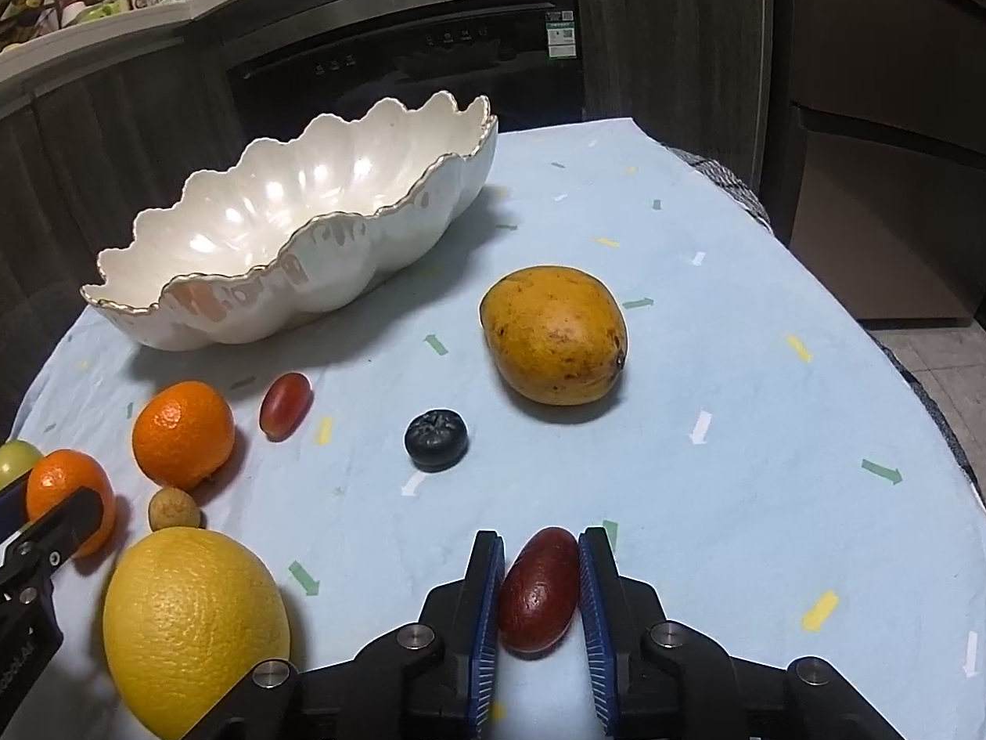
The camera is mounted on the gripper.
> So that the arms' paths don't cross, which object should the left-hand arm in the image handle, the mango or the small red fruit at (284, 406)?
the small red fruit
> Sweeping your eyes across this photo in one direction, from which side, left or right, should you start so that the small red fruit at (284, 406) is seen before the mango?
left
